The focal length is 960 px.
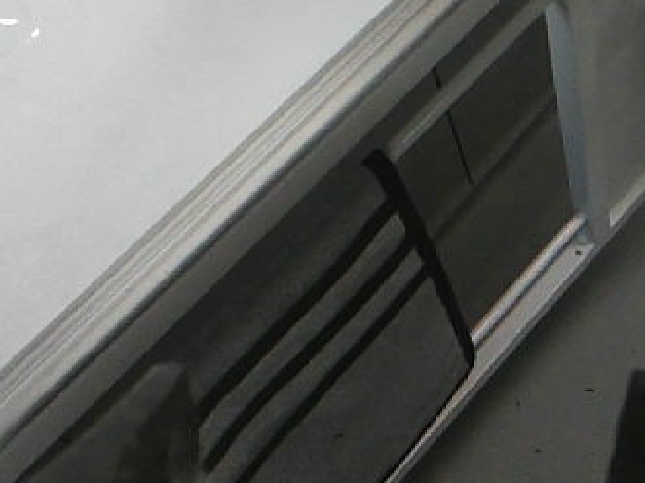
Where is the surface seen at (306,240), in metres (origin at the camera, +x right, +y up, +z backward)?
(-0.007, 0.001, -0.467)

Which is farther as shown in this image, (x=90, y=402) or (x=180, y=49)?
(x=90, y=402)

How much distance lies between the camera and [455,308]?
0.619 m

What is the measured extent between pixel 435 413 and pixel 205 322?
30.1cm

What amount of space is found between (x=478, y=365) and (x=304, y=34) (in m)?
0.418

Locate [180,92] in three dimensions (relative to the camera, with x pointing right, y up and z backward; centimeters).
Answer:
(-5.1, 5.3, -34.6)

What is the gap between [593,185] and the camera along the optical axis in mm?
682

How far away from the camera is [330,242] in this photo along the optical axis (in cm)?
47.9

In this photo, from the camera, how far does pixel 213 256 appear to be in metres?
0.372

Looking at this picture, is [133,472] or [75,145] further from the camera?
[75,145]

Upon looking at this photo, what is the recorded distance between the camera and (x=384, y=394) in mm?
614

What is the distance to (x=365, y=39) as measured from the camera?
36.9 centimetres

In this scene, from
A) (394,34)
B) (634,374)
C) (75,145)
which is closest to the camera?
(75,145)

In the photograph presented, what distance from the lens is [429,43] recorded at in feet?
1.284

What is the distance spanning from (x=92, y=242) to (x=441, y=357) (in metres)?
0.350

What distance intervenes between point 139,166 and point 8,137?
1.72 inches

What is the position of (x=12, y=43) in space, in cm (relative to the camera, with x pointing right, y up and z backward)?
(-10.1, 6.5, -32.2)

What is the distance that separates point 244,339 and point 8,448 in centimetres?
14.4

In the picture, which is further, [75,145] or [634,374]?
[634,374]

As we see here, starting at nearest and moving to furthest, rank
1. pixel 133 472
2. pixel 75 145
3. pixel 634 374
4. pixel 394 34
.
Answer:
pixel 133 472 → pixel 75 145 → pixel 394 34 → pixel 634 374

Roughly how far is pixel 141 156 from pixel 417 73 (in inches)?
5.17

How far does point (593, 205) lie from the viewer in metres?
0.706

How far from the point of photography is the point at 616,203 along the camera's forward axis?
2.482 ft
